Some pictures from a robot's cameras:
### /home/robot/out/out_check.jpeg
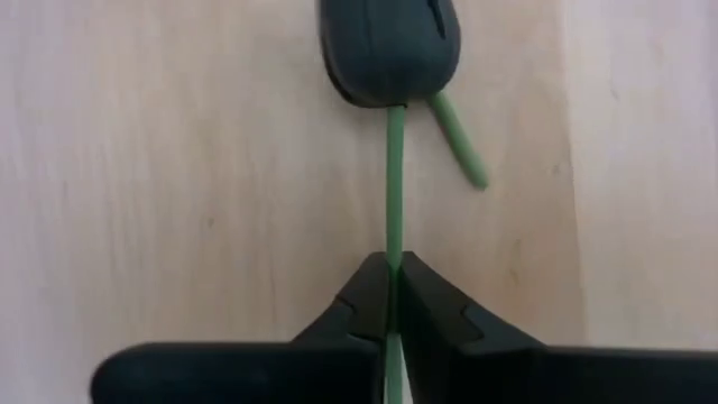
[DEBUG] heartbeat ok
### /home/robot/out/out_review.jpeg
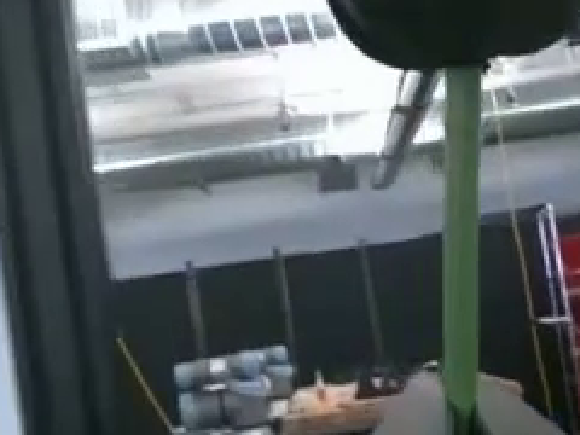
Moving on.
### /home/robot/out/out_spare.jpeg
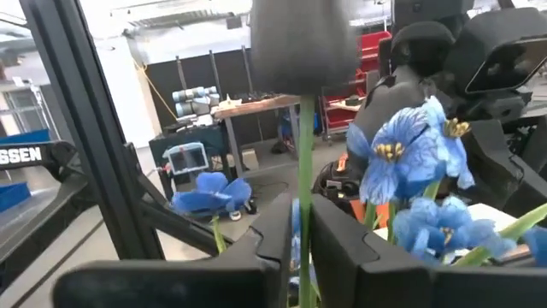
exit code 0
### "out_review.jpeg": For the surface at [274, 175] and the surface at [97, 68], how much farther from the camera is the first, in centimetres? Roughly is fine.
81 cm

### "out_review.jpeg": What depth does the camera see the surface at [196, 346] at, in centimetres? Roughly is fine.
441 cm

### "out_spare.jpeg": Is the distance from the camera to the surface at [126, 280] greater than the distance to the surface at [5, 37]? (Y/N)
N

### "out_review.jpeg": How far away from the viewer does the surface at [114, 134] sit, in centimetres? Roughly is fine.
466 cm

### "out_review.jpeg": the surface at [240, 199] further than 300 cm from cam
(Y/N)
Y

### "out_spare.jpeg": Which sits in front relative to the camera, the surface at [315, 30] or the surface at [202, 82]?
the surface at [315, 30]

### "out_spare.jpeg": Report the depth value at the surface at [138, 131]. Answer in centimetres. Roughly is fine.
432 cm

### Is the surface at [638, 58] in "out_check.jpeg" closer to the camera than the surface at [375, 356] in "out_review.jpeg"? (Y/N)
Y

